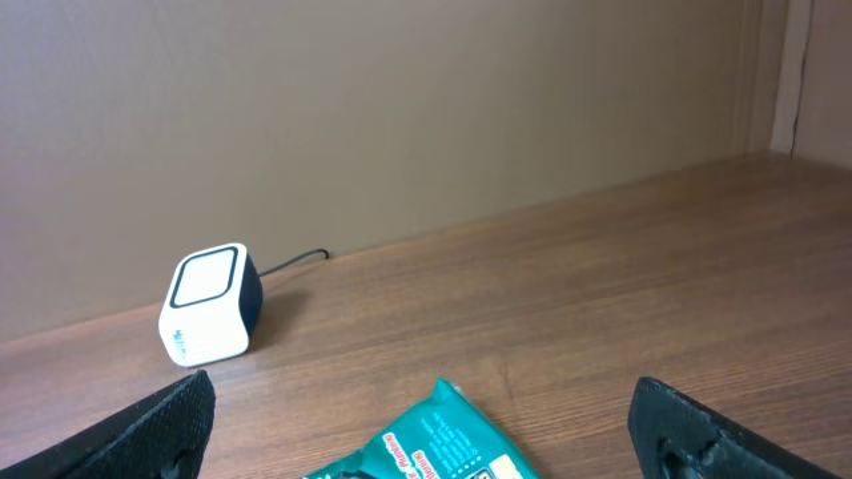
Question: Which vertical adjustment, up or down in the camera picture, aims the jaws straight at the package at (442, 443)? Answer in a sentence.
Answer: It's down.

Question: The package at (442, 443) is on the left or the right of the end effector? Tell me briefly.
Answer: right

Question: What's the approach-axis offset to the package at (442, 443) from the fingertips? Tell me briefly.
Answer: Looks like 121 mm.

